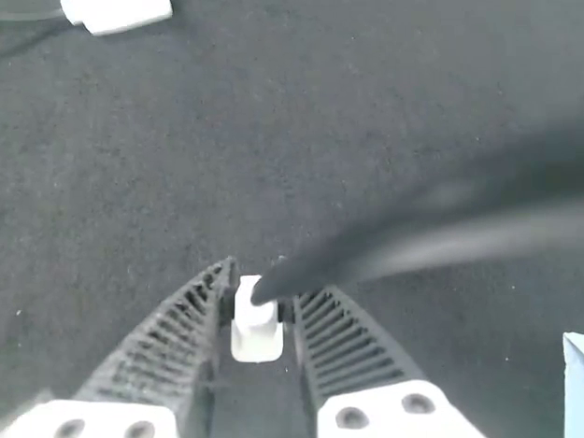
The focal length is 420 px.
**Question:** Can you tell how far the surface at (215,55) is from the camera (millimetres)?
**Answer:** 248 millimeters

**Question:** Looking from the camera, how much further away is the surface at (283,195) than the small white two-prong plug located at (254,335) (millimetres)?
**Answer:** 114 millimeters

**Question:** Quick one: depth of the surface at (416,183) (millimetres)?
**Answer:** 245 millimeters

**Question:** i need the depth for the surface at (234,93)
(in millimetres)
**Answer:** 244 millimeters

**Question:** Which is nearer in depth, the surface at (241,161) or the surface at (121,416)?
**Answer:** the surface at (121,416)

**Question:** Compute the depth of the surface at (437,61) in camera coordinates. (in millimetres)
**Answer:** 267 millimeters

